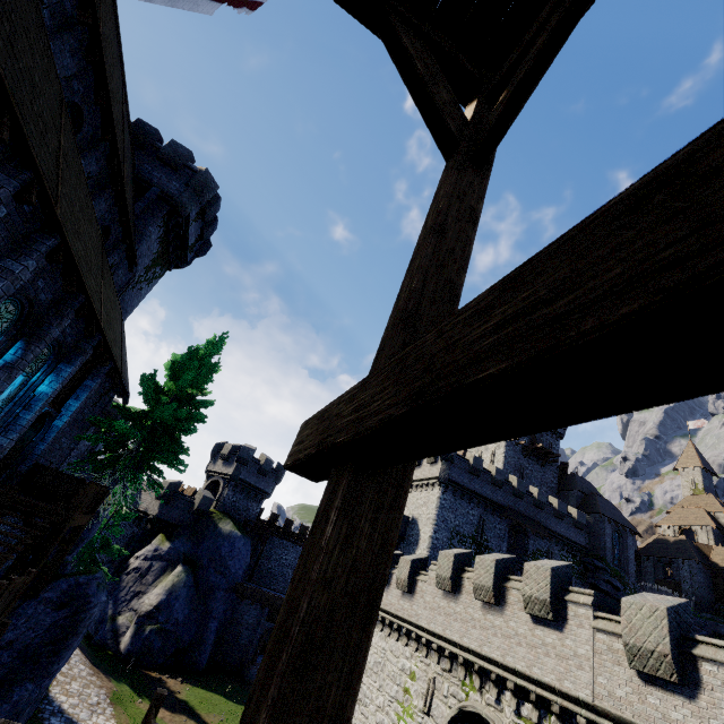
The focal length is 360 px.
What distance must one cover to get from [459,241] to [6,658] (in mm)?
19132

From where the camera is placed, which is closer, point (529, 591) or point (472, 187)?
point (472, 187)

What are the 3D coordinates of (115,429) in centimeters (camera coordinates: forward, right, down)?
(1795, -1220, 334)

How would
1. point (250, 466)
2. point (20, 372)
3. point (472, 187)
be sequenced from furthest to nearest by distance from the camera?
point (250, 466), point (20, 372), point (472, 187)

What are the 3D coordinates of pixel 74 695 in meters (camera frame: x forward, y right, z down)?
(18.08, -14.38, 16.64)

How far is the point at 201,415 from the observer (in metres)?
19.5

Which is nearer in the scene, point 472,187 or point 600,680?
point 472,187

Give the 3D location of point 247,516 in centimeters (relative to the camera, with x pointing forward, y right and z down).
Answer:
(3878, -1230, 1654)

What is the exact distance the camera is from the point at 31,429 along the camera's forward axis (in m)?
14.1

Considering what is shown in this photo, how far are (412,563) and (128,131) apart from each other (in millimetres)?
29519

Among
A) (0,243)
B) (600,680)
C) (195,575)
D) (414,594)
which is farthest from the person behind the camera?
(195,575)

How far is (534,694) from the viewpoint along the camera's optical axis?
13305mm

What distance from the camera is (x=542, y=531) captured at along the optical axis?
37.5 meters

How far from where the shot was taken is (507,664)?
14484mm

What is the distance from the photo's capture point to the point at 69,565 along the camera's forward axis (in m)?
15.8

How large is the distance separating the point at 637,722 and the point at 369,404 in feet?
51.8

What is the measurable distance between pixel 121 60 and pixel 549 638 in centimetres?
3048

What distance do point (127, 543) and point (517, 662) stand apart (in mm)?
33819

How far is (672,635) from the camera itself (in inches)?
411

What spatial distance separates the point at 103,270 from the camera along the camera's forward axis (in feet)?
47.5

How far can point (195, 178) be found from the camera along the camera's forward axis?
23.2 metres

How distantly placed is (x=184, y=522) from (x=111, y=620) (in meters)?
8.56

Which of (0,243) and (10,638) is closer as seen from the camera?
(0,243)
